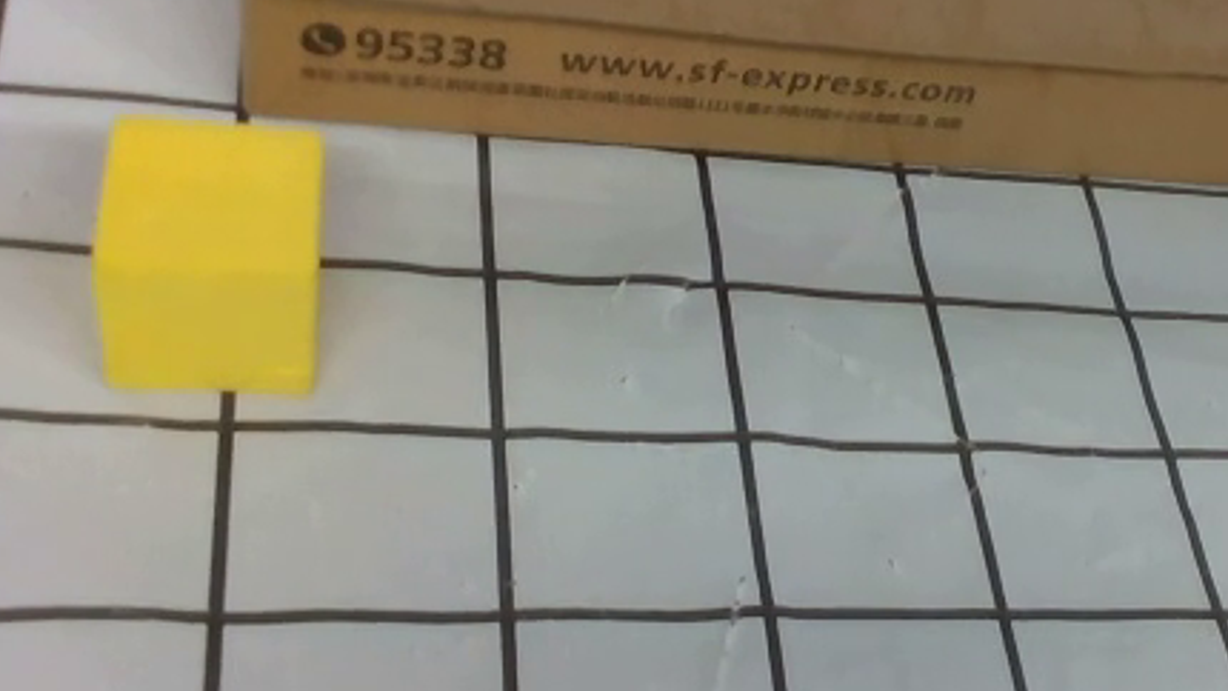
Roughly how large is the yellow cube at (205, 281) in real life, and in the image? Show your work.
Physical span ≈ 4.8 cm
Edges: (201, 387), (212, 125)
Span in the image = √((212 − 201)² + (387 − 125)²) = 262 px
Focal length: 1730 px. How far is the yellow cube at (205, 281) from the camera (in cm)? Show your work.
Depth = focal length × physical span / span in the image = 1730 × 4.8 / 262 = 31.7 cm
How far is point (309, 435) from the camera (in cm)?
32.6
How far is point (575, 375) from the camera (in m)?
0.35
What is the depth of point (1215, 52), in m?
0.40
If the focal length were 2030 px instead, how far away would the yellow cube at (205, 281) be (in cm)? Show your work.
Depth = focal length × physical span / span in the image = 2030 × 4.8 / 262 = 37.2 cm
